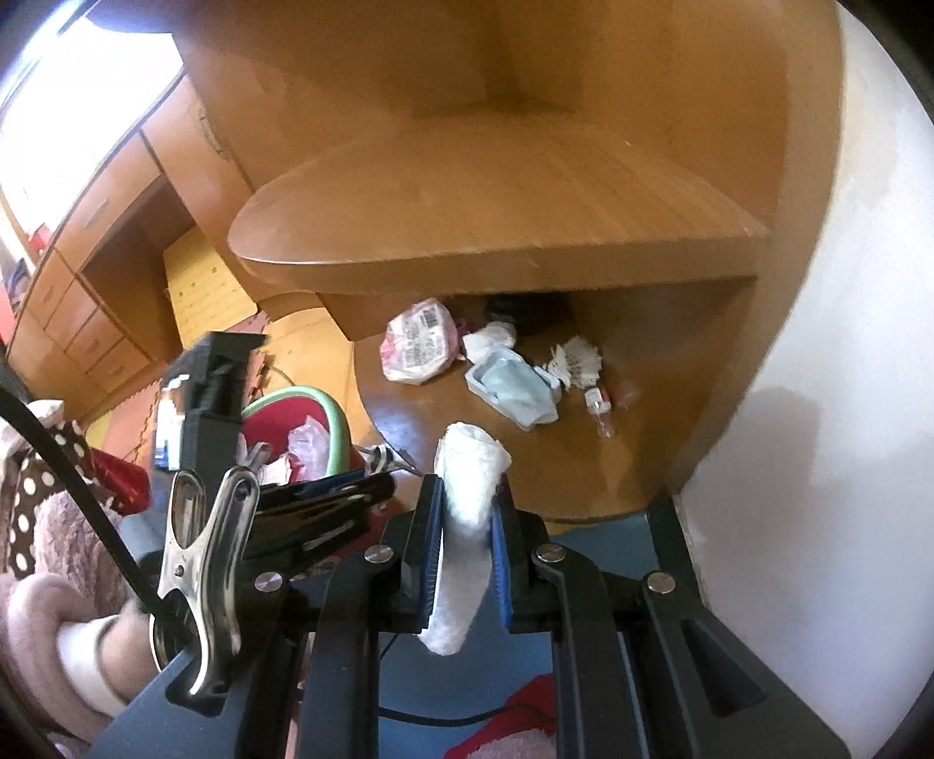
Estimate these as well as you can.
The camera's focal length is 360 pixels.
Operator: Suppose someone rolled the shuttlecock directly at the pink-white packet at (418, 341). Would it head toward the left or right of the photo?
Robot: Left.
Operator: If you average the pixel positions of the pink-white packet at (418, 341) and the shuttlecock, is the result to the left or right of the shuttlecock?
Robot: Left.
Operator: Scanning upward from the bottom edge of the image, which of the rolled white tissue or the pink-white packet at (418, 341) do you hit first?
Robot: The rolled white tissue.
